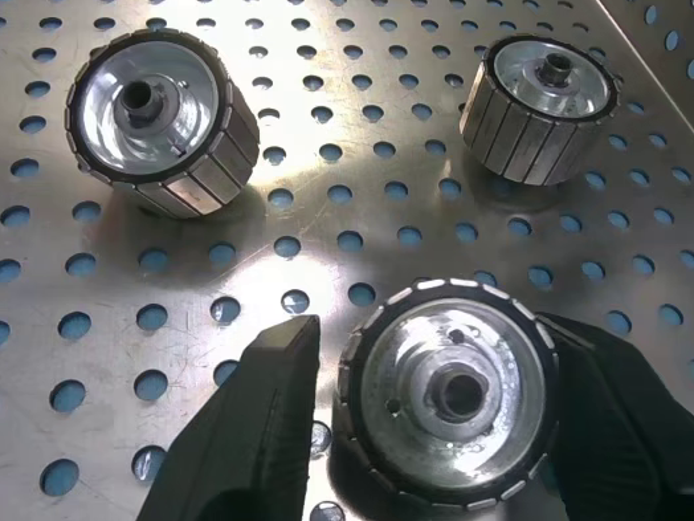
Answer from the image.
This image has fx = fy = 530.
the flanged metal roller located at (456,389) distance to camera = 3.5 inches
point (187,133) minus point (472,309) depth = 0.8 inches
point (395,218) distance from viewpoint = 5.3 inches
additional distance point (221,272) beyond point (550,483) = 1.1 inches
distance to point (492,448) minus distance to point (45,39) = -2.9 inches
